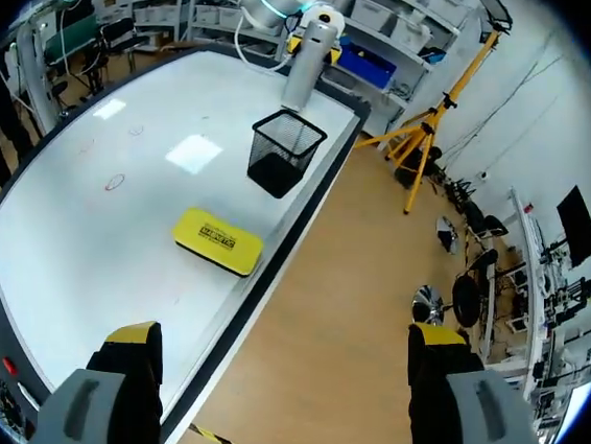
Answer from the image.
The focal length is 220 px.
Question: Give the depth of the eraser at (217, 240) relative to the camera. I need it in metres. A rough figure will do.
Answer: Its depth is about 0.25m.

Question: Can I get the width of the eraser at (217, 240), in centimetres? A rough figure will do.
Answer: Roughly 5cm.

